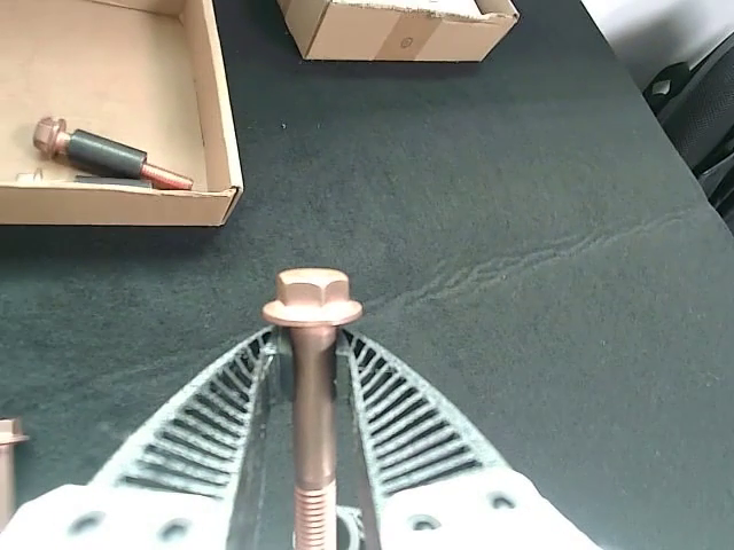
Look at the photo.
The bolt located at (x=312, y=414) or the spot at (x=155, y=253), which one's closer? bolt located at (x=312, y=414)
The spot at (x=663, y=206) or the spot at (x=350, y=474), which one's closer? spot at (x=350, y=474)
The spot at (x=209, y=497) or the spot at (x=469, y=146), which one's closer? spot at (x=209, y=497)
The spot at (x=412, y=38) or the spot at (x=342, y=201), which one's closer? spot at (x=342, y=201)
Estimate the distance that separates the spot at (x=663, y=206) and the bolt located at (x=312, y=414). I need it in centimetres. Number only. 45.1
